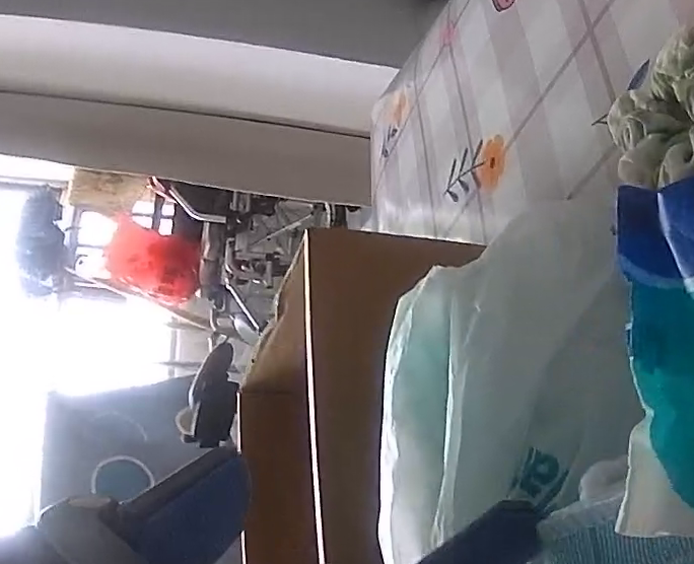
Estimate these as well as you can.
For this image, determine the depth of the spot at pixel (31, 87). Report lengths in metres.

About 1.73 metres

What depth does the camera see the spot at pixel (613, 455) at? Report lengths in metres.

About 0.21 metres

For this photo, is the spot at pixel (161, 310) or the spot at pixel (542, 45) closer to the camera?

The spot at pixel (542, 45)

What's the camera depth reading for the spot at pixel (222, 329)? Report lengths in metres.

About 2.52 metres

